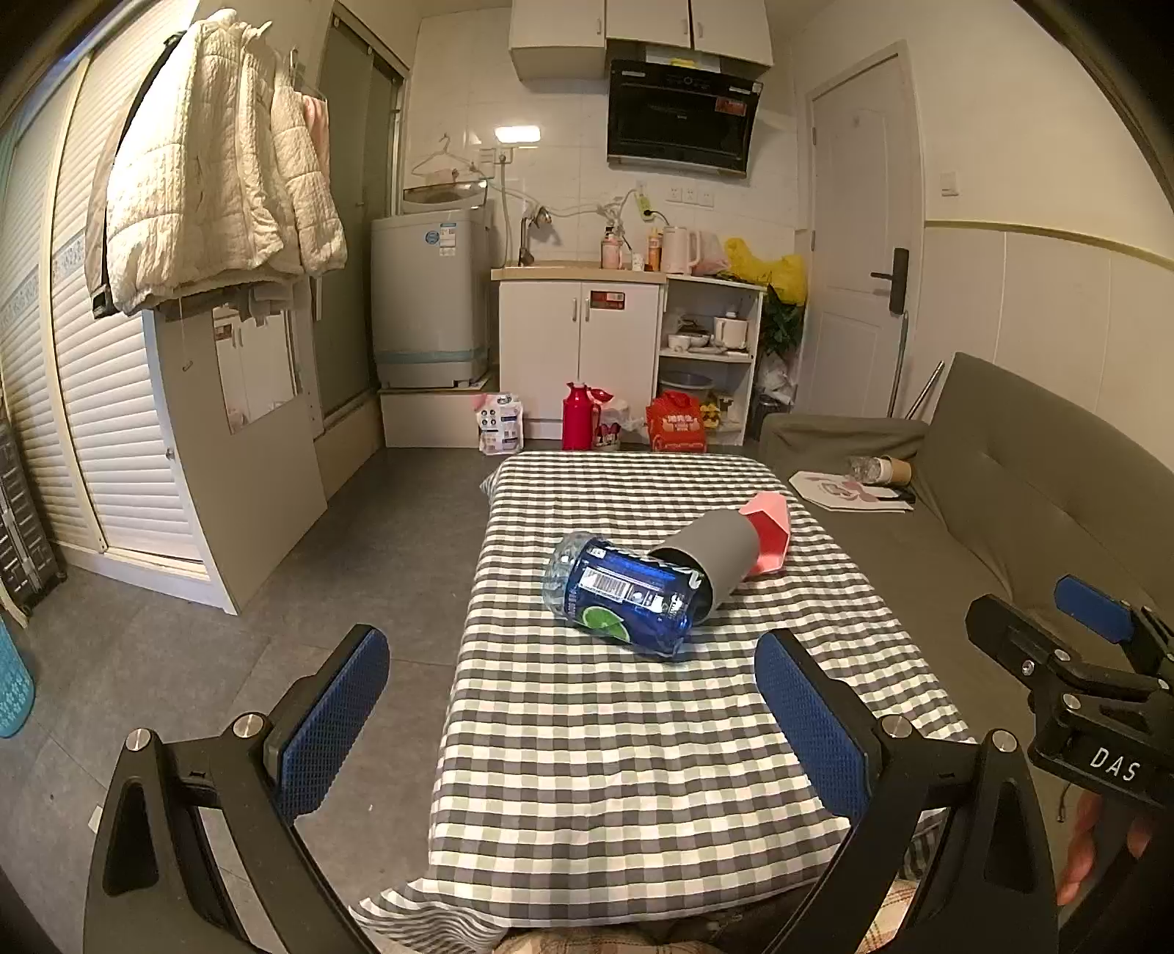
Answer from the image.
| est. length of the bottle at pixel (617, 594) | 0.117 m |
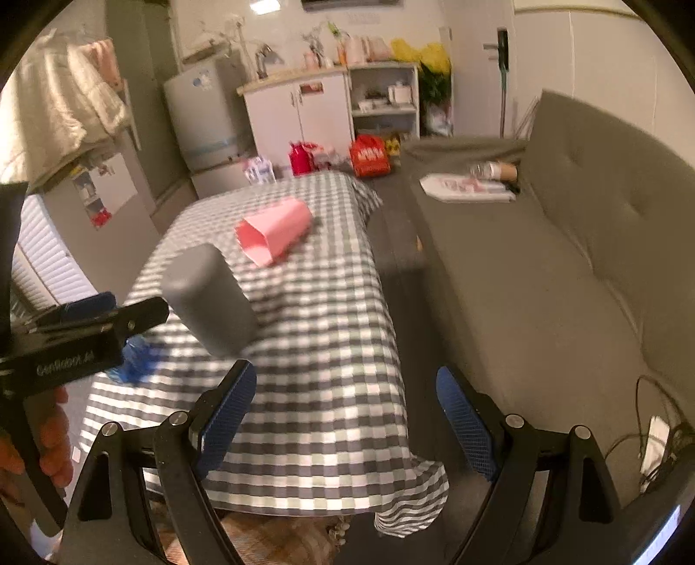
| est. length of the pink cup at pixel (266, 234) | 0.110 m |
